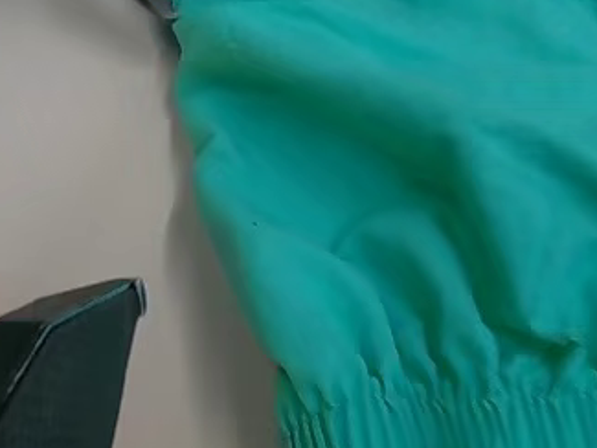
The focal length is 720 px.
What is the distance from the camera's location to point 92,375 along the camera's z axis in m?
0.084

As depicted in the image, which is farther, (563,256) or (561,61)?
(561,61)

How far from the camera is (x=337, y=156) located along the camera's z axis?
191mm

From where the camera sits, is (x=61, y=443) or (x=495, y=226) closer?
(x=61, y=443)

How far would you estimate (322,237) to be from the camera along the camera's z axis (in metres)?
0.174

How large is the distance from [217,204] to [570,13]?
210 millimetres

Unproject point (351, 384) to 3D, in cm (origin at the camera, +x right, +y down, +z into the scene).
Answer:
(1.0, 3.1, 13.7)

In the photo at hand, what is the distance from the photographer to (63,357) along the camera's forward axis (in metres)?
0.076

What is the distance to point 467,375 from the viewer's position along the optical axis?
0.461 ft

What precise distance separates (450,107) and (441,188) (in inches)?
0.92

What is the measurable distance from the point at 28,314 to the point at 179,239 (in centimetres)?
13.3

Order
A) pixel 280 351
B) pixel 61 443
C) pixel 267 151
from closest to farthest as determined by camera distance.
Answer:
1. pixel 61 443
2. pixel 280 351
3. pixel 267 151

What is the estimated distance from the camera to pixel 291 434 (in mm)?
135

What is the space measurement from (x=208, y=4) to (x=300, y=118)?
2.55 inches

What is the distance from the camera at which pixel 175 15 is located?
0.839ft

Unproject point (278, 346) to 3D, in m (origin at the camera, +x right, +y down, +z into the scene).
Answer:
(-0.004, 0.024, 0.142)

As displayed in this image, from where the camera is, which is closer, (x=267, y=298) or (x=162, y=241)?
(x=267, y=298)

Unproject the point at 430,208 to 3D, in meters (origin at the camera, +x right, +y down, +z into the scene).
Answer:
(0.033, -0.004, 0.175)

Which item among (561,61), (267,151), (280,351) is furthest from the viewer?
(561,61)

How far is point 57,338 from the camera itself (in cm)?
7.5

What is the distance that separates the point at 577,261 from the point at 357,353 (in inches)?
2.36

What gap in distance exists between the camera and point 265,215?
17.6cm

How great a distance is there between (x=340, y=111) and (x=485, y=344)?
7.8 centimetres
